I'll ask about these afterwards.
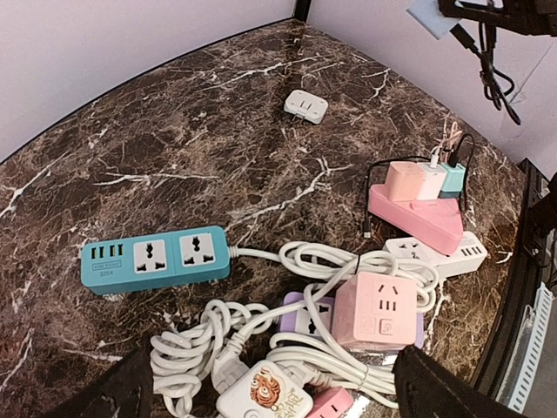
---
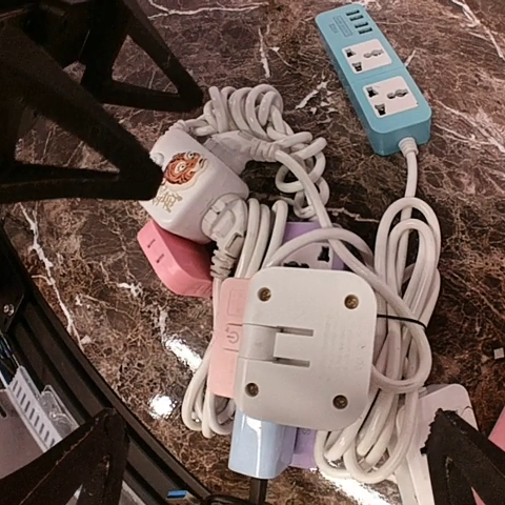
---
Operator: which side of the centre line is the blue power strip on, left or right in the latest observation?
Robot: right
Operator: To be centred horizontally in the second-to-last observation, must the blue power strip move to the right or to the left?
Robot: right
